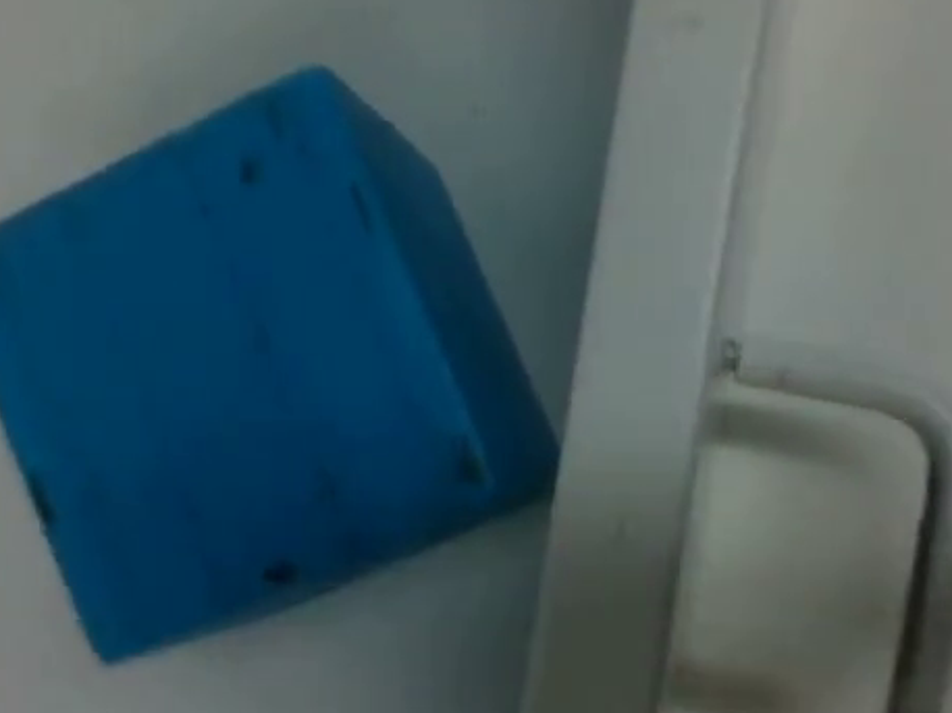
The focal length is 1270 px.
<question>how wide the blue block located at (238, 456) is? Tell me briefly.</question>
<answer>I'd estimate 0.07 m.</answer>
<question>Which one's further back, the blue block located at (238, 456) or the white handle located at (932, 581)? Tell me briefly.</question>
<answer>The white handle is more distant.</answer>
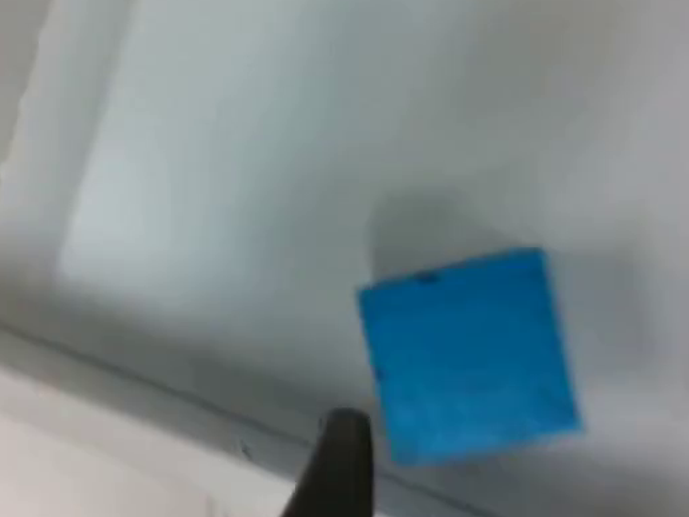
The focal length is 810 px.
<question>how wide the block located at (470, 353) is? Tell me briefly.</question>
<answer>I'd estimate 0.05 m.</answer>
